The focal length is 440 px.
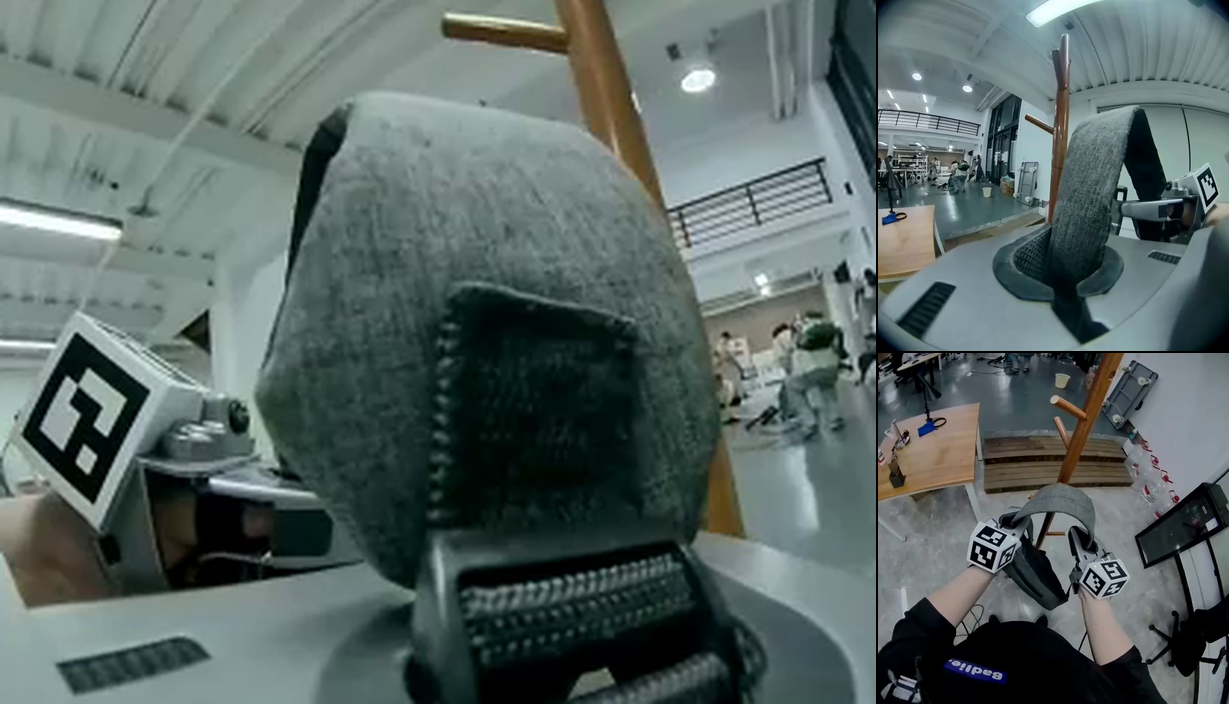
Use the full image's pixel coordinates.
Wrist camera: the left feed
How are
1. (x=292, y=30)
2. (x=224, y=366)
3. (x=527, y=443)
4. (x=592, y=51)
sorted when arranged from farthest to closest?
(x=224, y=366)
(x=292, y=30)
(x=592, y=51)
(x=527, y=443)

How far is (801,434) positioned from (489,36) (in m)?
3.96

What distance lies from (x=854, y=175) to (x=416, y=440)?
5.91 meters

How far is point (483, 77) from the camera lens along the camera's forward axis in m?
2.00

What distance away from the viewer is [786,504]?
184.2 centimetres

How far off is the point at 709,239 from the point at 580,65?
5.46 m

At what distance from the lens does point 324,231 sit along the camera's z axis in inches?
3.32

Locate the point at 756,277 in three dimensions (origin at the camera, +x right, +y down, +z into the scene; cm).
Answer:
(364.8, -84.1, 420.0)

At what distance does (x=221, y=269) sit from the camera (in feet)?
13.04

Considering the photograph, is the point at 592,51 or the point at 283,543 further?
the point at 592,51

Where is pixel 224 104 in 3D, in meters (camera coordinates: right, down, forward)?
(-1.191, -1.222, 2.214)

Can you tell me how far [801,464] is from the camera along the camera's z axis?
2269 mm

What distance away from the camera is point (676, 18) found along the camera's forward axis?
1.40m

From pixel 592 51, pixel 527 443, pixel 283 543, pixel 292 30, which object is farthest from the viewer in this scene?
pixel 292 30

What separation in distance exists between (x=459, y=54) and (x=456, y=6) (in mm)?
305

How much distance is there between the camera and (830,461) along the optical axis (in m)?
2.08

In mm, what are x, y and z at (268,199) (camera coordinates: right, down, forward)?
(-1258, -1055, 3249)

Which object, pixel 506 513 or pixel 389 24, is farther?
pixel 389 24

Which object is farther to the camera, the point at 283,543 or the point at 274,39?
the point at 274,39

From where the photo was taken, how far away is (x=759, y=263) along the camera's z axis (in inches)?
164.28

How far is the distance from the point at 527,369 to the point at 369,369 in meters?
0.03

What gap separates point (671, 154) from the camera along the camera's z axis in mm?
4790
